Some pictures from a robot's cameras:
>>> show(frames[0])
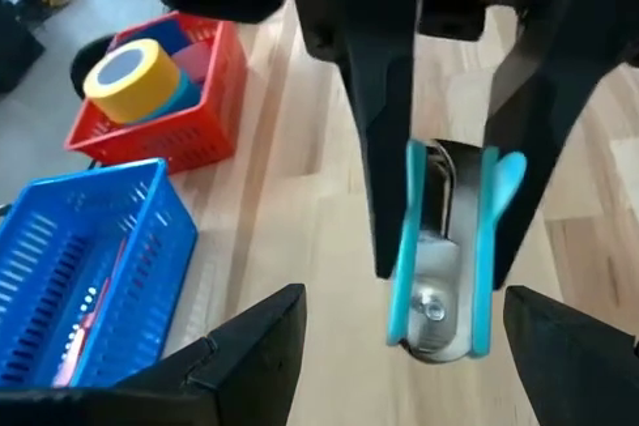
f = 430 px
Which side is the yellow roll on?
left

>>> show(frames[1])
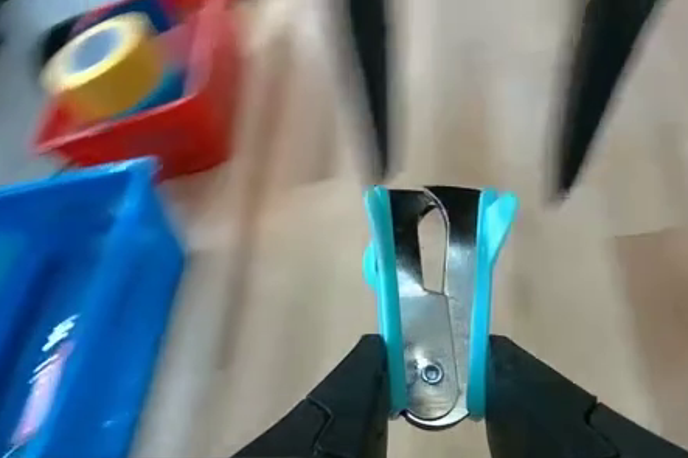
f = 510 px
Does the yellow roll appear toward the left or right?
left

